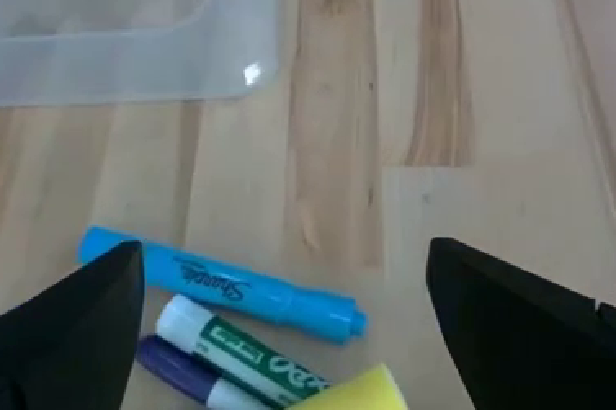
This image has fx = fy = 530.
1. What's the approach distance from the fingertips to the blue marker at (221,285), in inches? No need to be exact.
3 inches
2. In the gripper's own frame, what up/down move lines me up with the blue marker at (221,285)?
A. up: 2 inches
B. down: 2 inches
B. down: 2 inches
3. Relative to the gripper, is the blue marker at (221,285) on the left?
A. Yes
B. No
A. Yes
